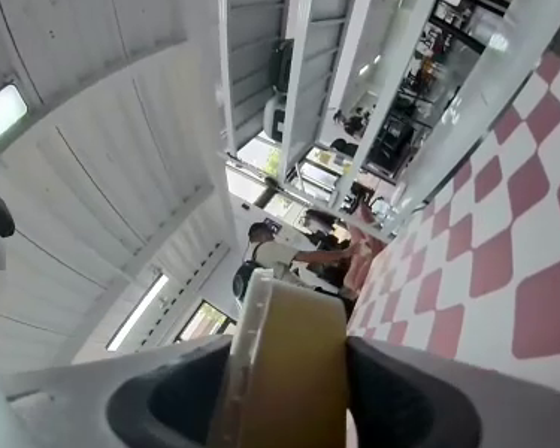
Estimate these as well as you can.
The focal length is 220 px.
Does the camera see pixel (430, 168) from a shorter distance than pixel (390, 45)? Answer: Yep
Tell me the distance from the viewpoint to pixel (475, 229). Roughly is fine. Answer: 1 foot
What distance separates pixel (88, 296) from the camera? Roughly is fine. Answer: 7 feet
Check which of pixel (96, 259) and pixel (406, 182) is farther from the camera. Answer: Pixel (96, 259)
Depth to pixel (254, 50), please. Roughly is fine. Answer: 4 feet
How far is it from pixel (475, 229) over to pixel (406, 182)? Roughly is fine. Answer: 4 feet
